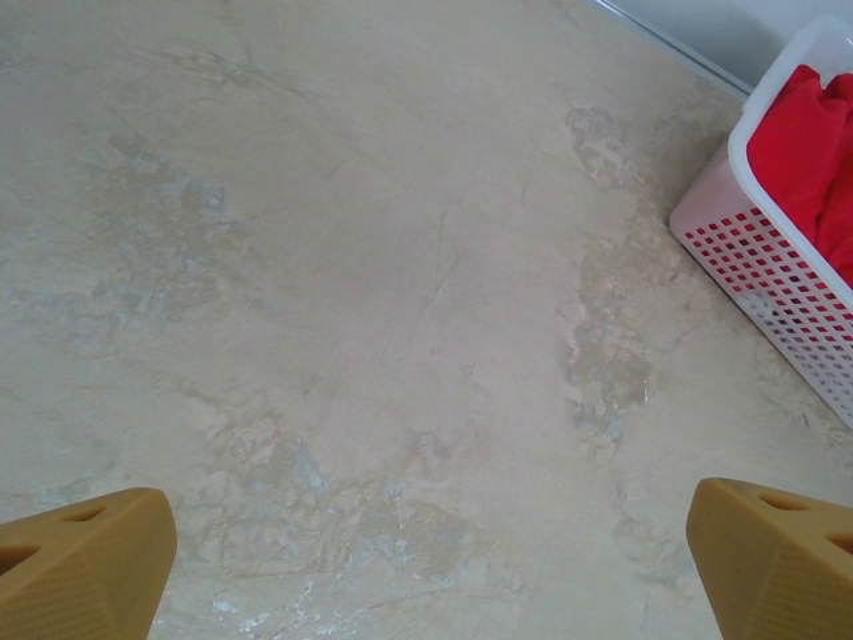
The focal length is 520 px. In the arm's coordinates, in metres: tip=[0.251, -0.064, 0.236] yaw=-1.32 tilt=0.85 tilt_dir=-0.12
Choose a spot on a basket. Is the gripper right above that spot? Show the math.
Basket: pixel (727, 220)
Spot straight below the gripper: (270, 493)
Gap right in the picture ≈ 0.312 m
Gap up in the picture ≈ 0.201 m
Picture right, in the arm's axes = (cos(yaw), sin(yaw)) = (cos(-1.32), sin(-1.32)) = (0.248, -0.969)
Picture up, in the arm's axes = (-sin(yaw), cos(yaw)) = (0.969, 0.248)
Move = gap right × picture right + gap up × picture up = 0.312 × (0.248, -0.969) + 0.201 × (0.969, 0.248) = (0.272, -0.252) m
Target = tip + move = (0.251, -0.064) + (0.272, -0.252) = (0.523, -0.316) m
Distance to move = √(0.272² + (-0.252)²) = 0.371 m
Lined up (within 0.02 m)? 0.371 ≥ 0.02, so no
